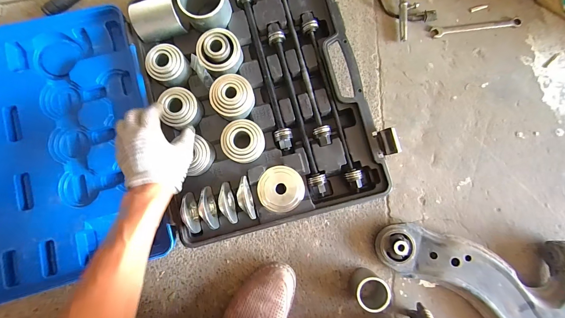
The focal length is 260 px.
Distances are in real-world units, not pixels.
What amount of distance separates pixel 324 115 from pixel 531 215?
1.496 feet

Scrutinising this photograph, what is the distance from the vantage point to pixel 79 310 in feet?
0.937

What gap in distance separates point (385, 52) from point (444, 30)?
129 millimetres

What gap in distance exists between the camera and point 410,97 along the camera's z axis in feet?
1.760

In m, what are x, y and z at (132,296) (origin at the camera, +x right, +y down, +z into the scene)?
(-0.191, 0.176, 0.329)

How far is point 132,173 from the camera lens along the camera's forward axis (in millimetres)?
359

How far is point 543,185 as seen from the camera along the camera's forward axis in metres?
0.508

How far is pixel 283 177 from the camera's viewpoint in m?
0.479

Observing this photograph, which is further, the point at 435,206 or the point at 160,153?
the point at 435,206

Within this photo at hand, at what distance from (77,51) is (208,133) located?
34.3cm

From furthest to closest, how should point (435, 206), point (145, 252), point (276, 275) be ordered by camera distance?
1. point (435, 206)
2. point (276, 275)
3. point (145, 252)

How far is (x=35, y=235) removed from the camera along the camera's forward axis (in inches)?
18.72

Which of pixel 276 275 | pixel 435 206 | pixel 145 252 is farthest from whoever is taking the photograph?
pixel 435 206

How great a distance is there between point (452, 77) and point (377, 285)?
0.447 m

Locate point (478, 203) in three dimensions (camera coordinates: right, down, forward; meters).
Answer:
(0.389, 0.088, 0.512)

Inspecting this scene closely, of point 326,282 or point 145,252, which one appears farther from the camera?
point 326,282

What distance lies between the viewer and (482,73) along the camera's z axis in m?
0.535

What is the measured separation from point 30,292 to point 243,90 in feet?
1.729

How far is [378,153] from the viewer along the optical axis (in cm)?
47.3

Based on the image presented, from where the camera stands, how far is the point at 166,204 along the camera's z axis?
14.57 inches

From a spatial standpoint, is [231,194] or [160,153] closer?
[160,153]

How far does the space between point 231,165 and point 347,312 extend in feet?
1.175

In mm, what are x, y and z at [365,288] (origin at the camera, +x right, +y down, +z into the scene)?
(158, 248, 493)
